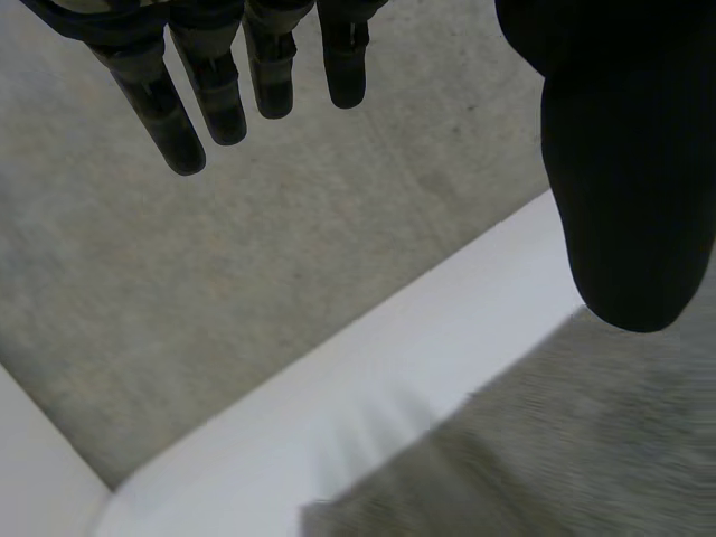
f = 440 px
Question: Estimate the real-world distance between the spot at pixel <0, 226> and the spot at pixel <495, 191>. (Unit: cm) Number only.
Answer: 65.6

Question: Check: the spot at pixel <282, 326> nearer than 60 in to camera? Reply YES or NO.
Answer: YES.

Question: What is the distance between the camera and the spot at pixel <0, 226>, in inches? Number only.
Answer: 20.7

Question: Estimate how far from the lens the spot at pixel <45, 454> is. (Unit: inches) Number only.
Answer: 19.9

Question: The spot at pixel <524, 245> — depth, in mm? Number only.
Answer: 511

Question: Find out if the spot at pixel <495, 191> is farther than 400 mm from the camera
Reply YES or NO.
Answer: YES.

